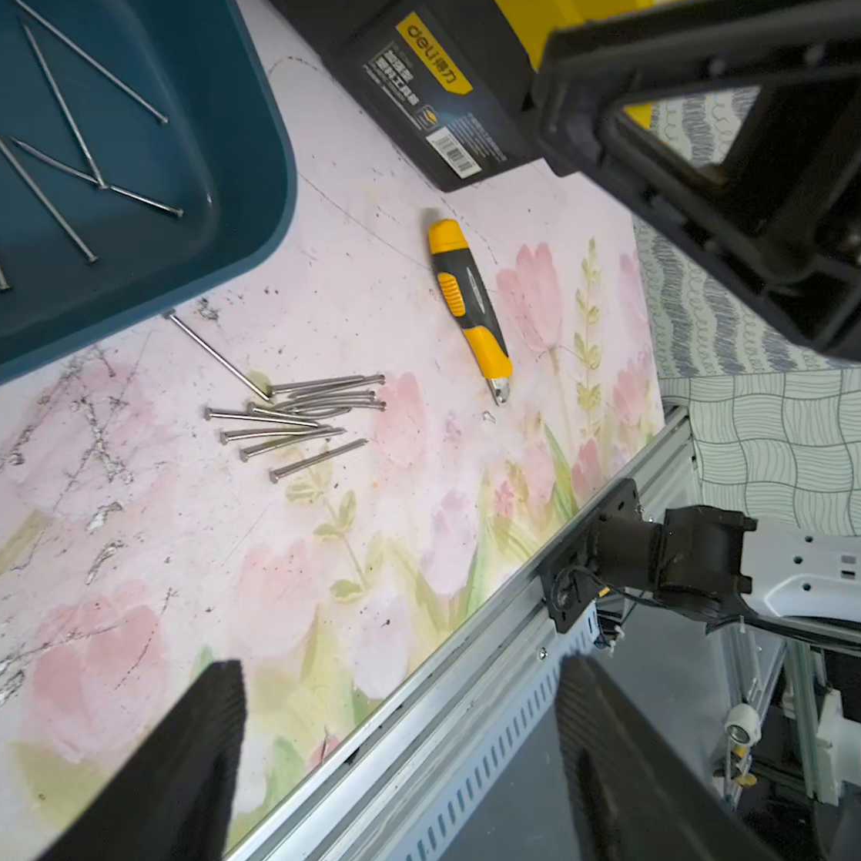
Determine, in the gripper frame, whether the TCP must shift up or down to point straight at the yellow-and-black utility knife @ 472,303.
The gripper should go down.
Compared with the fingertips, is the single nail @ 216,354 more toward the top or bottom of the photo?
The single nail @ 216,354 is closer to the top edge than the fingertips.
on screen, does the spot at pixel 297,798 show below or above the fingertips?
In the photo, the spot at pixel 297,798 is below the fingertips.
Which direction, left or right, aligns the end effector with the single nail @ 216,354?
That's left.
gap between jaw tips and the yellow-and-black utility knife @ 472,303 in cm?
The yellow-and-black utility knife @ 472,303 is 33.8 centimeters away.
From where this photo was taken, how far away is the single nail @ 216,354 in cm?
Close to 28.4 centimeters.
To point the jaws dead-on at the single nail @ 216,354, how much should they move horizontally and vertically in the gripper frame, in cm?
Go 10.1 centimeters to the left and 2.2 centimeters down.
